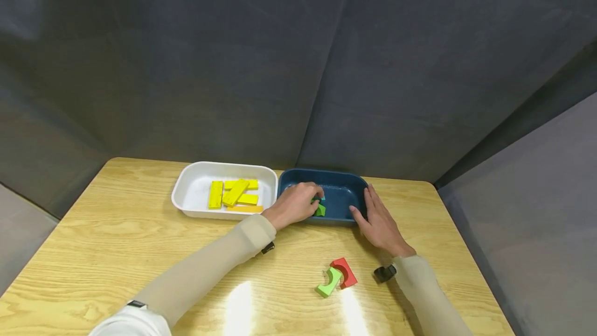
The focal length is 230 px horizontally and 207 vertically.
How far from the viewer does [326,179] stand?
2.138 feet

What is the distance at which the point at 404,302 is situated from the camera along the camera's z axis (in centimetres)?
48.0

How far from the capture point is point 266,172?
654mm

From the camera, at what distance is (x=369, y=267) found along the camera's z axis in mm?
527

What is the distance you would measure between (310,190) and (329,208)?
15.2 centimetres

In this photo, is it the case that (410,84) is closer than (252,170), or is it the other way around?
(410,84)

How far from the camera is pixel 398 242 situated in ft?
1.547

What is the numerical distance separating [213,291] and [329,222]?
31.0 centimetres

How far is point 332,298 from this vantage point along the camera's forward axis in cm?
47.1

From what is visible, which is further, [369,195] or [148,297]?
[369,195]

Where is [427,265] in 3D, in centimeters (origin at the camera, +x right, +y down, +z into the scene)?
(25.3, 20.1, 42.2)

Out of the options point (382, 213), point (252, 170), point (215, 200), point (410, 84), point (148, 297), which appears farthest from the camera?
point (252, 170)

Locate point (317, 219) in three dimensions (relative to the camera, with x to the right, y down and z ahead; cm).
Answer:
(6.7, 15.0, 58.3)

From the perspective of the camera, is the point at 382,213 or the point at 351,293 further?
the point at 382,213

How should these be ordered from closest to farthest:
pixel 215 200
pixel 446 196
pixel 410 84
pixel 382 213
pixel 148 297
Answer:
pixel 148 297, pixel 410 84, pixel 382 213, pixel 215 200, pixel 446 196

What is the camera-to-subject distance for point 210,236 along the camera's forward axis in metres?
0.534

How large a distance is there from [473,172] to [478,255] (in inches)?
9.68

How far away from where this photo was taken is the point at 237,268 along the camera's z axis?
0.496m

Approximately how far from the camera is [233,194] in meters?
0.584

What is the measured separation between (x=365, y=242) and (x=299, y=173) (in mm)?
255

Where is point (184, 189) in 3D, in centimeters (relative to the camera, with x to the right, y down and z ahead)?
(-27.5, 6.5, 59.1)

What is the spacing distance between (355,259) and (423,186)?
0.380 meters

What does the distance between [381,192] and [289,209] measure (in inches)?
13.97
